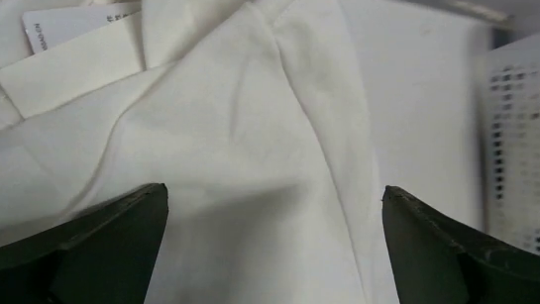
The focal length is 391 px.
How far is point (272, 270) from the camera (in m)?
0.180
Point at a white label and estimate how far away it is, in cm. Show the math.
Pixel: (84, 23)
Endpoints: (26, 34), (120, 3)
Apparent span = √((120 − 26)² + (34 − 3)²) = 99 px
True span ≈ 3.4 cm
Depth = focal length × true span ÷ apparent span = 391 × 3.4 ÷ 99 = 13.4 cm
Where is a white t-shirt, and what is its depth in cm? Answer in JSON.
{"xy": [255, 206], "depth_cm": 17.7}
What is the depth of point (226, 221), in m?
0.171
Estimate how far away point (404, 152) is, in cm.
31.2
